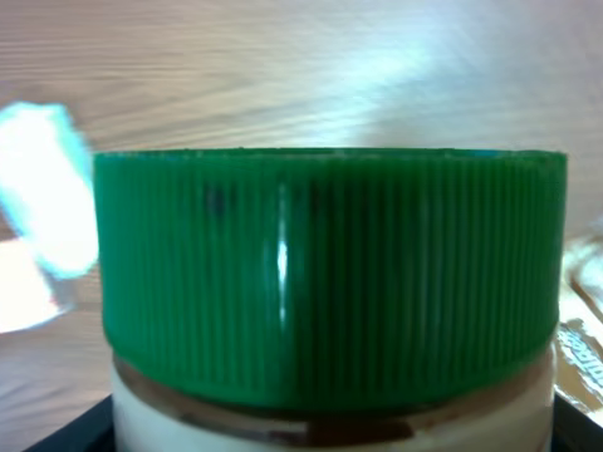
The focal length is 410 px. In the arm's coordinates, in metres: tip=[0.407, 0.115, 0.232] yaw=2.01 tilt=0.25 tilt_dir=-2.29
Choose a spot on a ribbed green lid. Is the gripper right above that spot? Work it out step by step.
Ribbed green lid: at (332, 276)
Spot straight below the gripper: (371, 210)
Error right in the picture ≈ 0.003 m
Error up in the picture ≈ 0.036 m (as if seen from straight overhead; perspective puts the point's pixel below the landing spot)
Picture right, in the arm's axes = (cos(yaw), sin(yaw)) = (cos(2.01), sin(2.01)) = (-0.425, 0.905)
Picture up, in the arm's axes = (-sin(yaw), cos(yaw)) = (-0.905, -0.425)
Move = error right × picture right + error up × picture up = 0.003 × (-0.425, 0.905) + 0.036 × (-0.905, -0.425) = (-0.034, -0.013) m
Goal = tip + move = (0.407, 0.115) + (-0.034, -0.013) = (0.373, 0.102) m
Length of the move = √((-0.034)² + (-0.013)²) = 0.036 m
Lined up (within 0.02 m)? 0.036 ≥ 0.02, so no
